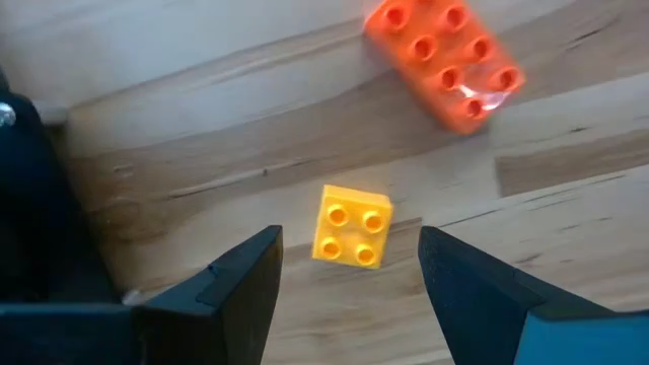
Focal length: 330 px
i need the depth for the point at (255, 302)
2.9 inches.
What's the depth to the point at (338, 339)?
7.0 inches.
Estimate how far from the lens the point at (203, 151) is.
6.0 inches.
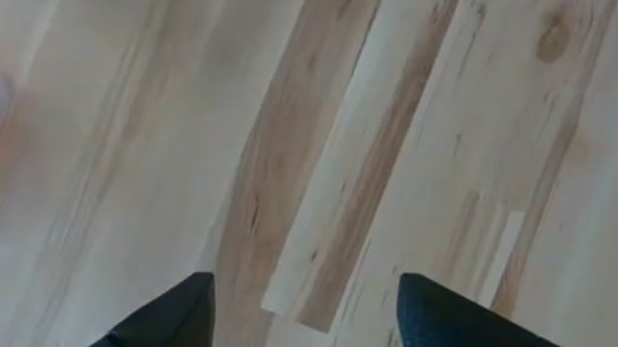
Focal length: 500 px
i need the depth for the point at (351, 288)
11.4 inches.
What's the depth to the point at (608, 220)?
12.4 inches.
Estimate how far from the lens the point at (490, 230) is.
12.0 inches.
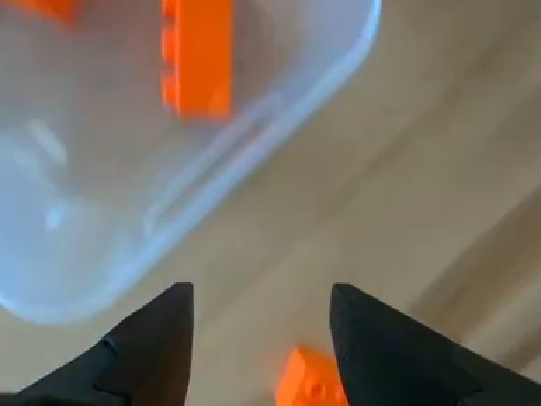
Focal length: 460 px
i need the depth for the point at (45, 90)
7.1 inches.
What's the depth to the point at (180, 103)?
6.3 inches.
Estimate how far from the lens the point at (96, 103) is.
7.3 inches.
